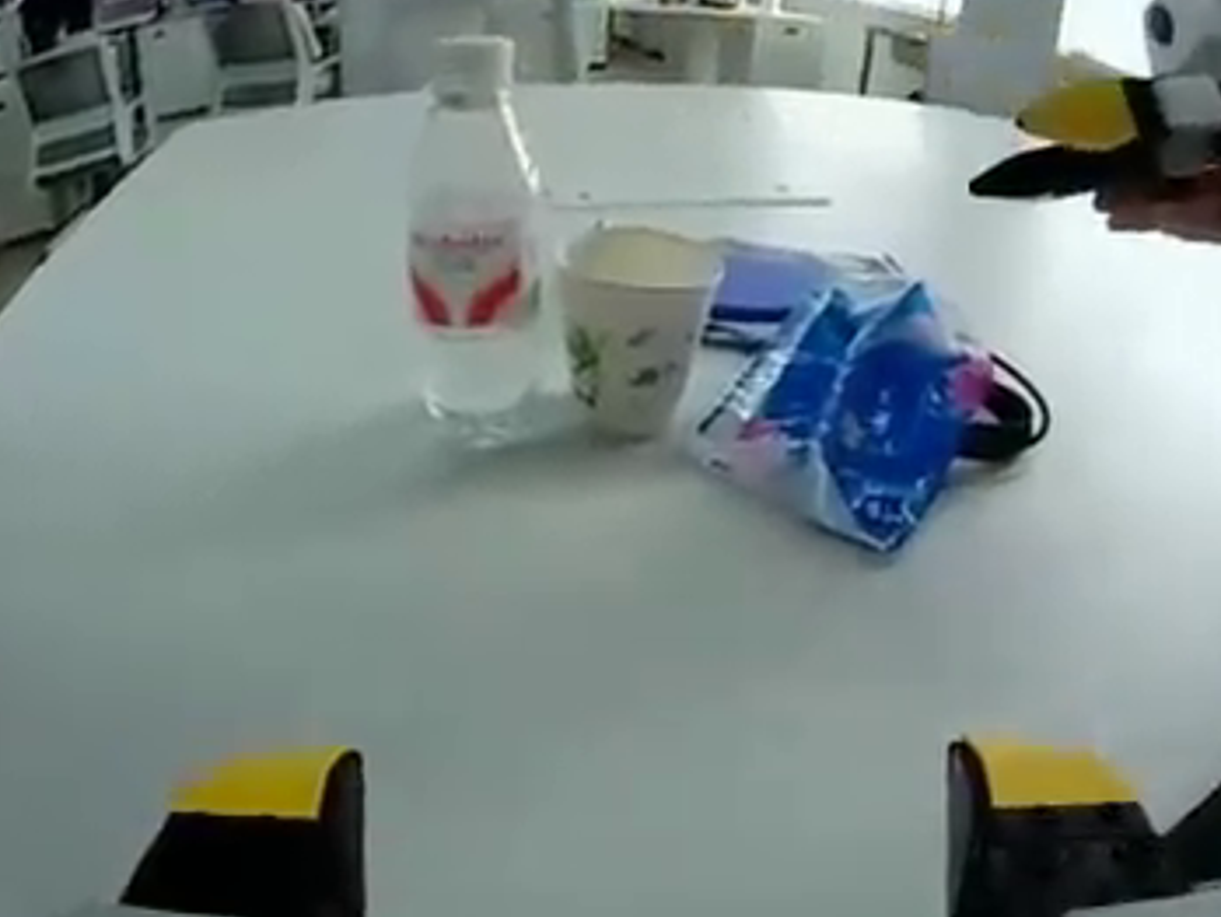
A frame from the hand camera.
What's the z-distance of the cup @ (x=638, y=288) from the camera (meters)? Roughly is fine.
0.29 meters
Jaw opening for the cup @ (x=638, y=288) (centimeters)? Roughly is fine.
6 centimeters
